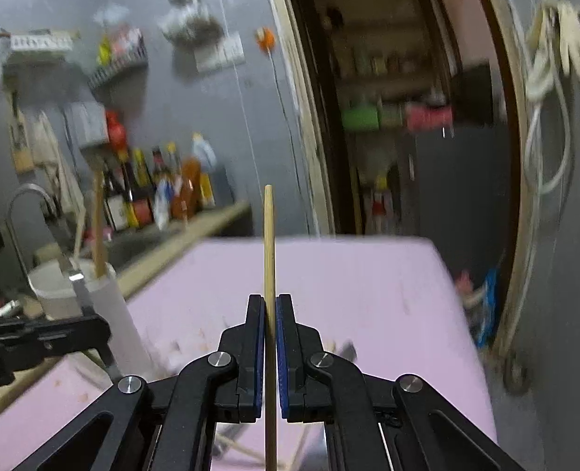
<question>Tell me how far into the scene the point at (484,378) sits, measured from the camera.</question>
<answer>185mm.</answer>
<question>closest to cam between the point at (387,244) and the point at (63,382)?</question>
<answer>The point at (63,382).</answer>
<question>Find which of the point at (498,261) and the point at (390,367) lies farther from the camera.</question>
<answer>The point at (498,261).</answer>
